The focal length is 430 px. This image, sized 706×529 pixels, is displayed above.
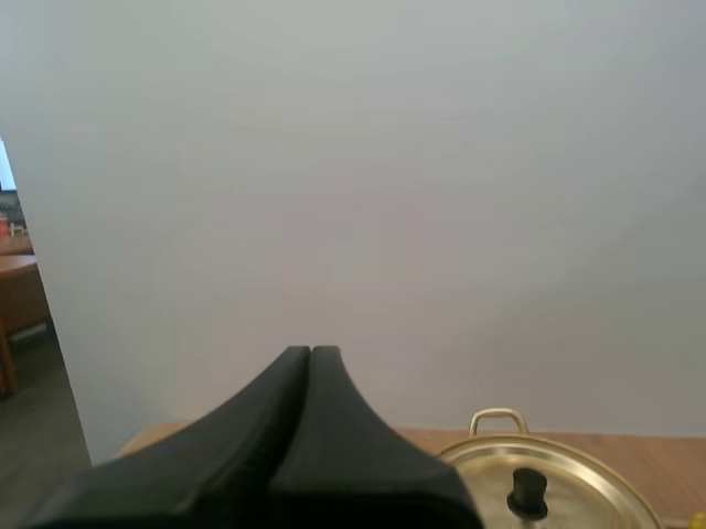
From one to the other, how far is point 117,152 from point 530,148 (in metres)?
0.46

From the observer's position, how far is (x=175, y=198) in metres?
0.50

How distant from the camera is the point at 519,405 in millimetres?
511

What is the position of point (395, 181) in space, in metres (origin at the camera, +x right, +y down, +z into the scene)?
(0.037, -0.089, 0.464)

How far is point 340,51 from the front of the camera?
43.9cm

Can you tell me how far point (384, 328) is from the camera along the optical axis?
0.51 meters

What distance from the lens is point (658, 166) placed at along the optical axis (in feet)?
1.42

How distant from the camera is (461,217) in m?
0.47

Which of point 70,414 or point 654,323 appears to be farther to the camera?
point 70,414

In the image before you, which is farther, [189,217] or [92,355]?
[92,355]

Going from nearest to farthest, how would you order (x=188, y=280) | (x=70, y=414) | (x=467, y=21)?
(x=467, y=21), (x=188, y=280), (x=70, y=414)

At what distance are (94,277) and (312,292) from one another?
281 millimetres

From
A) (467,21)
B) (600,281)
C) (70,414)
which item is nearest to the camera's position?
(467,21)

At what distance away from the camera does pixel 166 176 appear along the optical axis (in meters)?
0.49

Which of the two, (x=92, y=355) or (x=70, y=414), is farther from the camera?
(x=70, y=414)

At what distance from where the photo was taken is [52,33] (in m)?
0.47

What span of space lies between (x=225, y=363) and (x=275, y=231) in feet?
0.61

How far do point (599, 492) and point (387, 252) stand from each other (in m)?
0.29

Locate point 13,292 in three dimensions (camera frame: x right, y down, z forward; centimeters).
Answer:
(-208.4, 17.6, 255.0)

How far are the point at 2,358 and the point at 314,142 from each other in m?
2.70

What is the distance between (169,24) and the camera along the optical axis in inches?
17.78

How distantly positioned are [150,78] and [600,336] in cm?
57.7

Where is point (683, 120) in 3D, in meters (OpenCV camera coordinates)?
(0.318, -0.141, 0.419)
